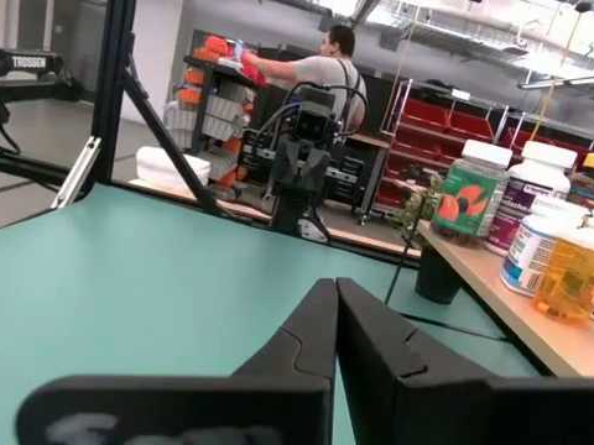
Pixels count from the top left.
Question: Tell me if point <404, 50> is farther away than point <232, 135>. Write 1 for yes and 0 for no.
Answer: 1

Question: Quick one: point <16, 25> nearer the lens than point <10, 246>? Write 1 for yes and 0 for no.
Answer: 0

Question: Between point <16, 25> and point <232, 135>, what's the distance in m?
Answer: about 3.77 metres

